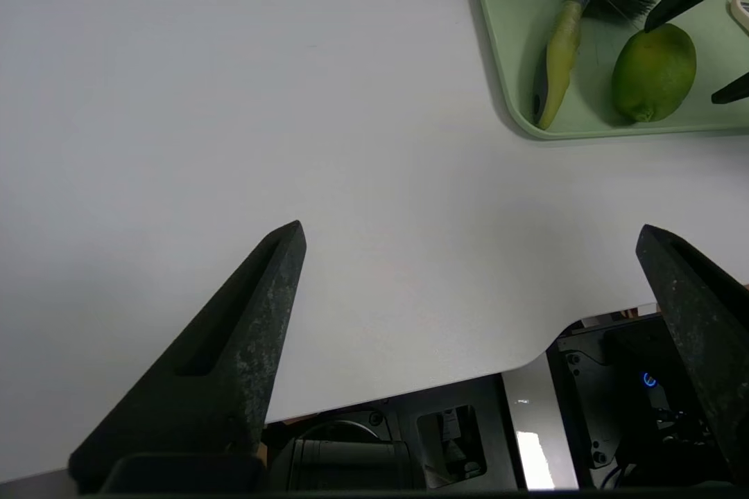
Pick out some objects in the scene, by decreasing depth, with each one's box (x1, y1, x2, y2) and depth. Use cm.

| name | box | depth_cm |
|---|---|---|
| black brush | [533, 0, 655, 130] | 35.2 |
| green lime | [612, 24, 696, 122] | 33.9 |

